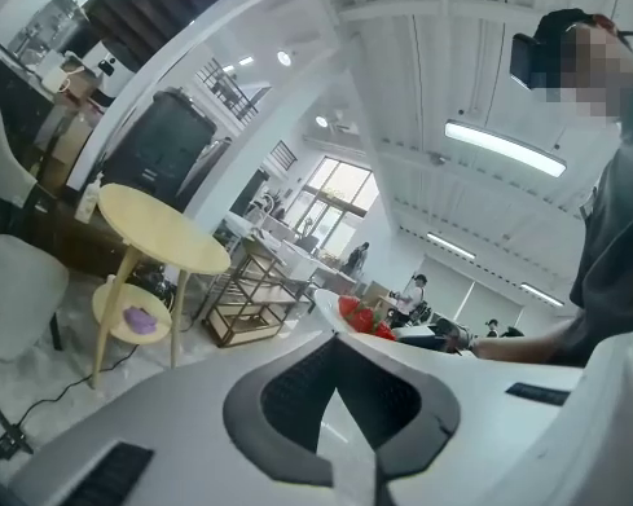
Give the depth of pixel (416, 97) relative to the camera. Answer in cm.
137
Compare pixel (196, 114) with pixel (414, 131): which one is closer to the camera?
pixel (196, 114)
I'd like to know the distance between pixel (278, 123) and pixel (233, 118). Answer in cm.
395
